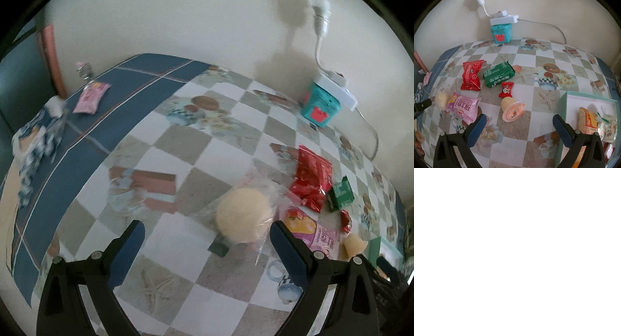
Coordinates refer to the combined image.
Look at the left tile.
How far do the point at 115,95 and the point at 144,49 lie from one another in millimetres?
302

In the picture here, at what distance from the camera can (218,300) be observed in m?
0.13

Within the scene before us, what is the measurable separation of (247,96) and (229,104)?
0.06 m

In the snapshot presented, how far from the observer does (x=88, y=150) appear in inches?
7.58

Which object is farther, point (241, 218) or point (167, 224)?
point (167, 224)

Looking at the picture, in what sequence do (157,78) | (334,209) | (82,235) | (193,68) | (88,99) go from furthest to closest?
(193,68) > (157,78) > (88,99) > (334,209) > (82,235)

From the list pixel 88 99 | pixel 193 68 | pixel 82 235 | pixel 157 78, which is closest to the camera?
pixel 82 235

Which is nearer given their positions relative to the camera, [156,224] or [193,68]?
[156,224]

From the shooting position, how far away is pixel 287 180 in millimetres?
216

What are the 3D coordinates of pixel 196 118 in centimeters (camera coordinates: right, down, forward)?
(-1.6, -9.7, 24.9)

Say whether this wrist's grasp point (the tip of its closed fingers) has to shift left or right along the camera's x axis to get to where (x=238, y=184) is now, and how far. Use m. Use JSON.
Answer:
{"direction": "right", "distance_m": 0.041}

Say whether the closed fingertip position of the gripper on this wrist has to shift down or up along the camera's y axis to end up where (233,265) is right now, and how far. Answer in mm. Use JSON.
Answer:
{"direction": "down", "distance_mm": 61}

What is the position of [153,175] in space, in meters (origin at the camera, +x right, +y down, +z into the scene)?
(-0.066, -0.003, 0.191)

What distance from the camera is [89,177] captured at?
174mm

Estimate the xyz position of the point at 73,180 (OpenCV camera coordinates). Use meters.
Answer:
(-0.188, 0.003, 0.167)

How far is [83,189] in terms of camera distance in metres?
0.17

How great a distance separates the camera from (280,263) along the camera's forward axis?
0.16 meters

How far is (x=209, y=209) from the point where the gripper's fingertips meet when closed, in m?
0.05

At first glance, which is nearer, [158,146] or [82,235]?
[82,235]

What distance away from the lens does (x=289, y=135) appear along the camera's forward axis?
0.27 m

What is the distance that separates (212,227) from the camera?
0.561 ft

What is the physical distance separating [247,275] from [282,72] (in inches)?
17.38

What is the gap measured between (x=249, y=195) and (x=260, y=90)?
309 millimetres

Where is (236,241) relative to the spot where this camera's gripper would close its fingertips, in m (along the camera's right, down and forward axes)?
(0.030, 0.028, 0.016)

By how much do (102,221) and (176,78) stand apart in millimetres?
327

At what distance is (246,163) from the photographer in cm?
21.9

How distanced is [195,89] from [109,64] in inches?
21.73
